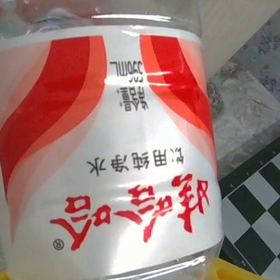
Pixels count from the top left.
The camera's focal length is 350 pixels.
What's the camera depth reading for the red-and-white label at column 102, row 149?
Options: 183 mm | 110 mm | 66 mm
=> 66 mm
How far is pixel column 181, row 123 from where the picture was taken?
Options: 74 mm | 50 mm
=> 74 mm
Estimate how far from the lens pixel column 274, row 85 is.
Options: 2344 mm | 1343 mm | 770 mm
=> 770 mm
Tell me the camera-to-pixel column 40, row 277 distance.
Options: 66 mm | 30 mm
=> 66 mm
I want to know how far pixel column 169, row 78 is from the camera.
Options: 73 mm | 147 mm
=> 73 mm
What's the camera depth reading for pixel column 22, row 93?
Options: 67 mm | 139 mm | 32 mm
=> 67 mm
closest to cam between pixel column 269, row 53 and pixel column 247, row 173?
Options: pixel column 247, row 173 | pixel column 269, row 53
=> pixel column 247, row 173
